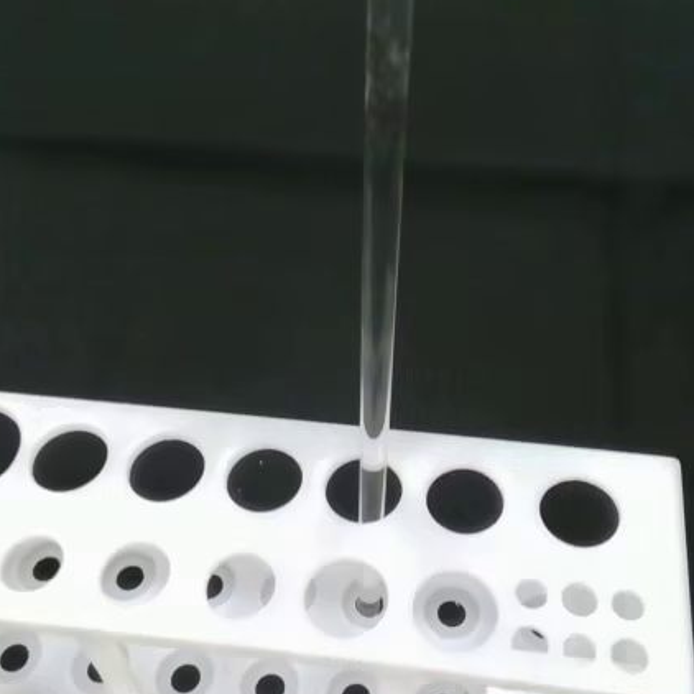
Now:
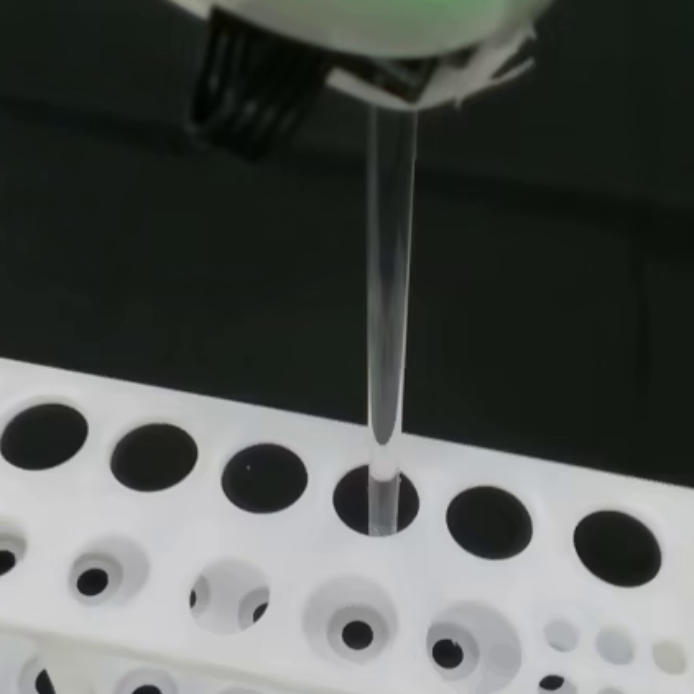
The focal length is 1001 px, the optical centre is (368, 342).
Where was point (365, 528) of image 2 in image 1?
[356, 516]
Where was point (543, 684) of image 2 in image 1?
[517, 638]
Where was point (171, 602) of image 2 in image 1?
[190, 596]
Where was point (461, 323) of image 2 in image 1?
[446, 309]
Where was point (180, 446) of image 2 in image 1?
[190, 457]
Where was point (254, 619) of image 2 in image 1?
[265, 603]
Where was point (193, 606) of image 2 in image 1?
[214, 595]
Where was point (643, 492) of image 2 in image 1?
[601, 461]
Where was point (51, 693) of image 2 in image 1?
[99, 679]
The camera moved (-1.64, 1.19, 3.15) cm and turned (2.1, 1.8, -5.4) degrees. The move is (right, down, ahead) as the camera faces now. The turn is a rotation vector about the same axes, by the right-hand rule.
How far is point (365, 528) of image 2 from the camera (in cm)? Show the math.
In image 1: (356, 516)
Lens distortion: small
Without the rotation = (356, 516) rotated by (-2.1, -1.8, 5.4) degrees = (306, 551)
Shift in x = 306 − 365 = -59 px
Pixels from centre = 306 − 368 = -62 px
Depth = (focal length × move right − pixels from centre × move ahead) ÷ shift = (1001 × (-1.64) − (-62) × 3.15) ÷ (-59) = (-1641.64 − (-195.3)) ÷ (-59) = -1446.34 ÷ (-59) = 24.5 cm
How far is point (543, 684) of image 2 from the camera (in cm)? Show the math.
In image 1: (517, 638)
Lens distortion: small
Without the rotation = (517, 638) rotated by (-2.1, -1.8, 5.4) degrees = (456, 689)
Shift in x = 456 − 543 = -87 px
Pixels from centre = 456 − 368 = 88 px
Depth = (focal length × move right − pixels from centre × move ahead) ÷ shift = (1001 × (-1.64) − 88 × 3.15) ÷ (-87) = (-1641.64 − 277.2) ÷ (-87) = -1918.84 ÷ (-87) = 22.1 cm
